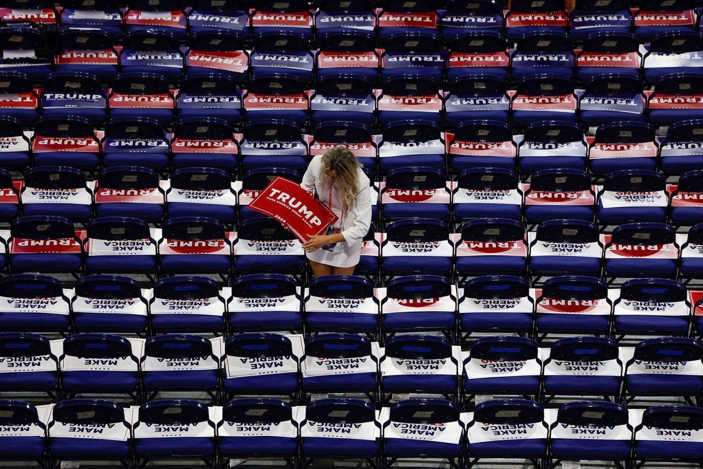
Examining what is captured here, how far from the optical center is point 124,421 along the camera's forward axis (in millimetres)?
12547

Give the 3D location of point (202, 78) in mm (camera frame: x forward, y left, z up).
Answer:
(17031, 1359, 1424)

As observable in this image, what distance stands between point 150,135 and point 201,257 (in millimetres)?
2029

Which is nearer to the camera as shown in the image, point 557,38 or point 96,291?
point 96,291

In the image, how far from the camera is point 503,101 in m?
17.1

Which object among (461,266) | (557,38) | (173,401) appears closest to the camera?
(173,401)

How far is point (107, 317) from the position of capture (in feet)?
45.6

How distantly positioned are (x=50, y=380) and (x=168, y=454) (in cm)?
120

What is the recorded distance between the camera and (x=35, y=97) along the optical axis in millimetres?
17281

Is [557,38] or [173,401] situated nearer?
[173,401]

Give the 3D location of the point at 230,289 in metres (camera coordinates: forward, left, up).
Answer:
(14.50, 0.94, -0.43)

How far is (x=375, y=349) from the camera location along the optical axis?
44.7 feet

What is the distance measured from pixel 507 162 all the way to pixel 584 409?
4.38 m

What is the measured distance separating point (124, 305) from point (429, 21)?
246 inches

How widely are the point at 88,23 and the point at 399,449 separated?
7961mm

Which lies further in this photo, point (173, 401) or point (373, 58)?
point (373, 58)

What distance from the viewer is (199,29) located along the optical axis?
18797 millimetres

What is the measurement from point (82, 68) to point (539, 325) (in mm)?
6179

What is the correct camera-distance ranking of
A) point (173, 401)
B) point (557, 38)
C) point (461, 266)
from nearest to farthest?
point (173, 401) < point (461, 266) < point (557, 38)

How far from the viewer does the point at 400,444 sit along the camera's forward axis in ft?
41.1

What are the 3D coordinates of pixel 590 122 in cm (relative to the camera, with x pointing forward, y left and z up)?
(1717, -220, 104)

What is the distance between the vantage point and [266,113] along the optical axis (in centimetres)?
1711

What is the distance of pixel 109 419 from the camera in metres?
12.4
